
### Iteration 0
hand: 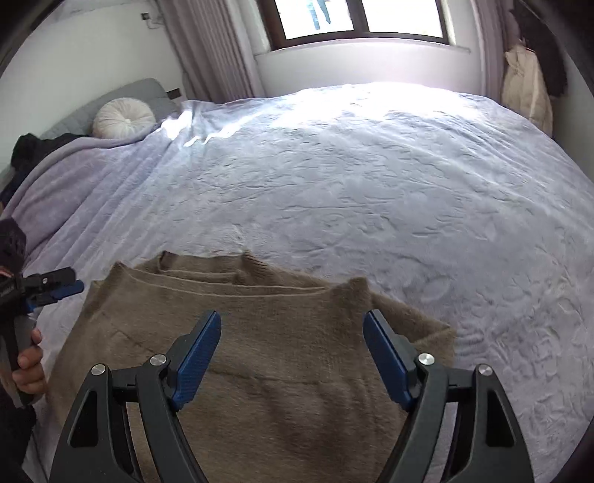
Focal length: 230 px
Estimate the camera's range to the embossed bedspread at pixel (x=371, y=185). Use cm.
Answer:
about 26.7 centimeters
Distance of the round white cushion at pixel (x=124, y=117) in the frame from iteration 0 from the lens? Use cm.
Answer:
about 76.8 centimeters

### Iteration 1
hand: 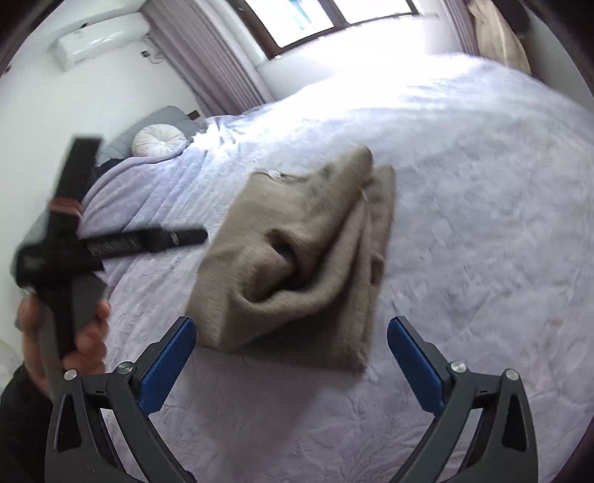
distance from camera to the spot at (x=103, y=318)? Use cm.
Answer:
about 14.7 centimeters
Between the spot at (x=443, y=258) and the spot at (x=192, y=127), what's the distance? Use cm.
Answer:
about 184.4 centimeters
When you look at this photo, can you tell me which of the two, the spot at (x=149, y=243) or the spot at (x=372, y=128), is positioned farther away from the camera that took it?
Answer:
the spot at (x=372, y=128)

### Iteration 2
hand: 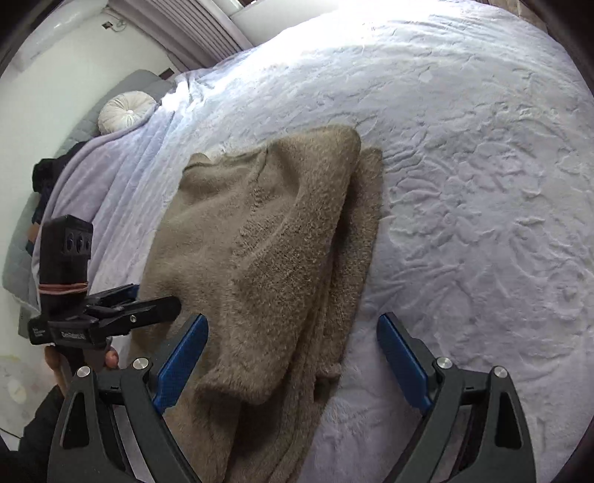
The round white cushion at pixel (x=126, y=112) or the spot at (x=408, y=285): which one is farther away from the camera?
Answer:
the round white cushion at pixel (x=126, y=112)
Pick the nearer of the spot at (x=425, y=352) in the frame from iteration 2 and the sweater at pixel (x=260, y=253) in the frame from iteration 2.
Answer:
the spot at (x=425, y=352) in the frame from iteration 2
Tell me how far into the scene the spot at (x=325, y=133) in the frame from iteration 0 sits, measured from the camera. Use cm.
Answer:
about 43.9 centimeters
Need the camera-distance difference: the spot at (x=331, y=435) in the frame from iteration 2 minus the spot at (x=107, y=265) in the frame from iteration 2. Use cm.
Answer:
about -35.5 centimeters
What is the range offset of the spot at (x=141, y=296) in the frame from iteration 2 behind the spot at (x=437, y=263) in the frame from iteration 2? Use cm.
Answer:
about 8.0 centimeters
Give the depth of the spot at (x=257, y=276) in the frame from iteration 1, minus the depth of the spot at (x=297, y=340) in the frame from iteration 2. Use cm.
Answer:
6.5 centimeters
